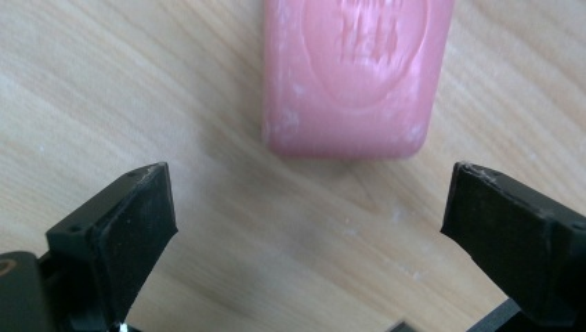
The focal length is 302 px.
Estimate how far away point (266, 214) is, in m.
0.12
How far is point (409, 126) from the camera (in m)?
0.08
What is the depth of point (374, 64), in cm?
7.6
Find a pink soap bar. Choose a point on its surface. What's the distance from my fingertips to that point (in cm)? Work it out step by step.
Where the fingertips would meet: at (316, 183), depth ≈ 11.2 cm
Pink soap bar: at (356, 74), depth ≈ 7.7 cm
Forward = object depth − fingertip depth = 7.7 − 11.2 = -3.5 cm
Right of the fingertips ≈ 0.7 cm
Down from the fingertips ≈ -3.0 cm
Straight-line distance = √(forward² + right² + down²) = √((-3.5)² + 0.7² + (-3.0)²) = 4.7 cm
